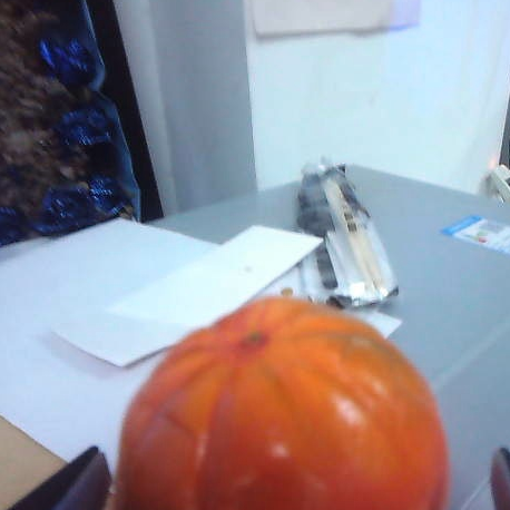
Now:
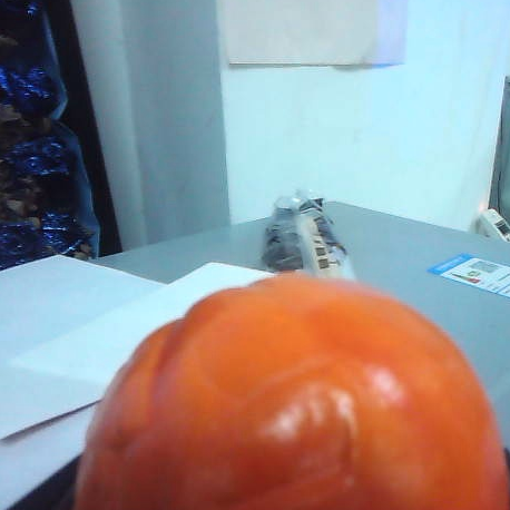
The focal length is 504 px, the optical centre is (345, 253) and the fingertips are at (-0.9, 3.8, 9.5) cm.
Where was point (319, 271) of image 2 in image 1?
[348, 234]
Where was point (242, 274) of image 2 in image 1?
[282, 237]
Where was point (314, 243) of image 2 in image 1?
[342, 208]
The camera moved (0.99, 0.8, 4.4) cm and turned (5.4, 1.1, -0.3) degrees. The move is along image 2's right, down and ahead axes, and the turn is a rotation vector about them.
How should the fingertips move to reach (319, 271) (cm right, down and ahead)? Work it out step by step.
Match in image 1: (348, 234)
Lens distortion: small
Without the rotation = (348, 234) rotated by (-5.4, -1.1, 0.3) degrees = (338, 282)
Parallax in x = 338 - 319 = 19 px
Pixels from centre = 338 - 345 = -7 px
Depth = (focal length * move right - pixels from centre * move ahead) / parallax = (504 * 0.99 - (-7) * 4.4) / 19 = (498.96 - (-30.8)) / 19 = 529.76 / 19 = 27.9 cm
Right of the camera = (x - centre x) * depth / focal length = (319 - 345) * 27.9 / 504 = -1.4 cm
Down from the camera = (y - centre y) * depth / focal length = (271 - 253) * 27.9 / 504 = 1.0 cm
From the fingertips = (right, down, depth) - fingertips = (-1.4, 1.0, 27.9) - (-0.9, 3.8, 9.5) = (-0.5, -2.8, 18.4) cm
Between the fingers? no
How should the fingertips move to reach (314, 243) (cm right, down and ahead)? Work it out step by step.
Match in image 1: (342, 208)
Lens distortion: small
Without the rotation = (342, 208) rotated by (-5.4, -1.1, 0.3) degrees = (332, 256)
Parallax in x = 332 - 314 = 18 px
Pixels from centre = 332 - 345 = -13 px
Depth = (focal length * move right - pixels from centre * move ahead) / parallax = (504 * 0.99 - (-13) * 4.4) / 18 = (498.96 - (-57.2)) / 18 = 556.16 / 18 = 30.9 cm
Right of the camera = (x - centre x) * depth / focal length = (314 - 345) * 30.9 / 504 = -1.9 cm
Down from the camera = (y - centre y) * depth / focal length = (243 - 253) * 30.9 / 504 = -0.6 cm
From the fingertips = (right, down, depth) - fingertips = (-1.9, -0.6, 30.9) - (-0.9, 3.8, 9.5) = (-1.0, -4.4, 21.4) cm
Between the fingers? no
